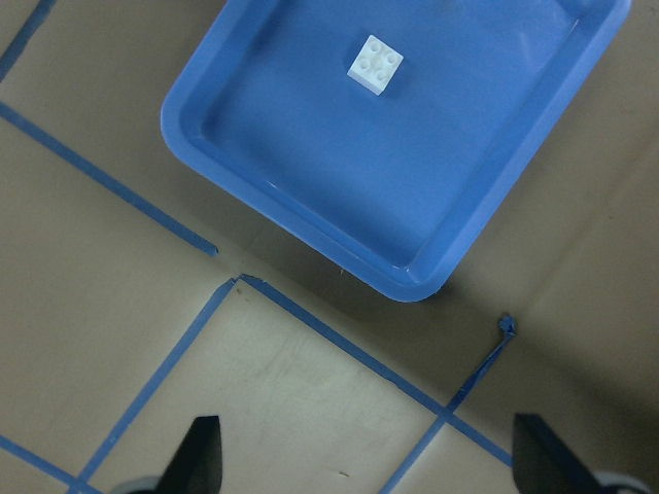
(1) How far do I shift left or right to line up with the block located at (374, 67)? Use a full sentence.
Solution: In the left-right direction, the block located at (374, 67) is displaced from the claw by 0.8 inches right.
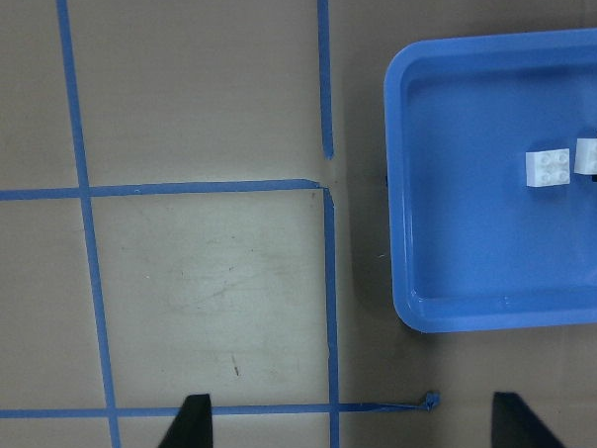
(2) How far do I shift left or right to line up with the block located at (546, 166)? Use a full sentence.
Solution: In the left-right direction, the block located at (546, 166) is displaced from the claw by 7.6 inches right.
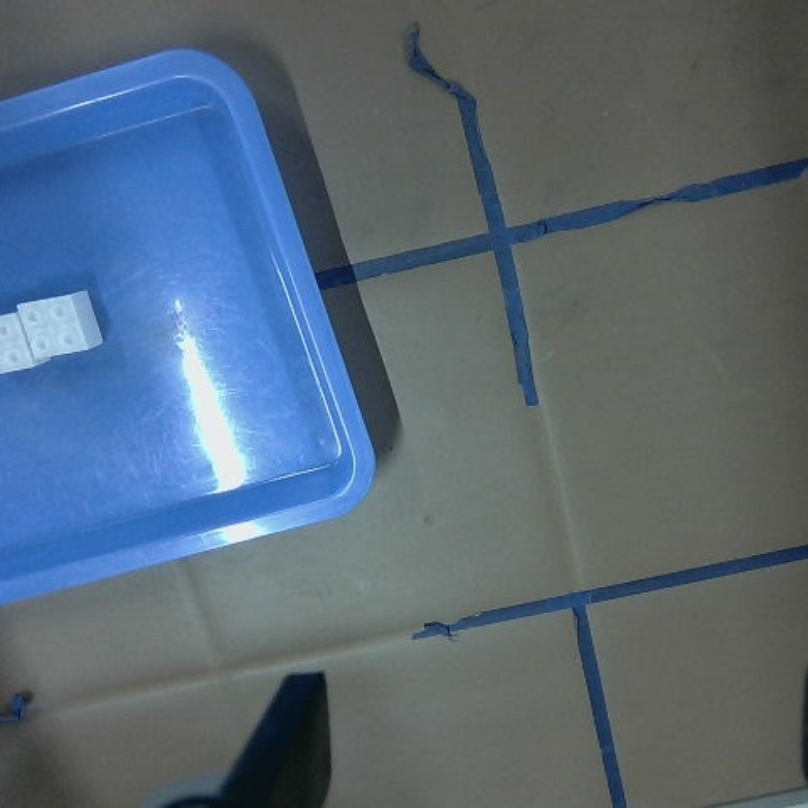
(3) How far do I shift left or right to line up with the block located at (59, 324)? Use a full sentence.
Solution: In the left-right direction, the block located at (59, 324) is displaced from the claw by 10.3 inches left.
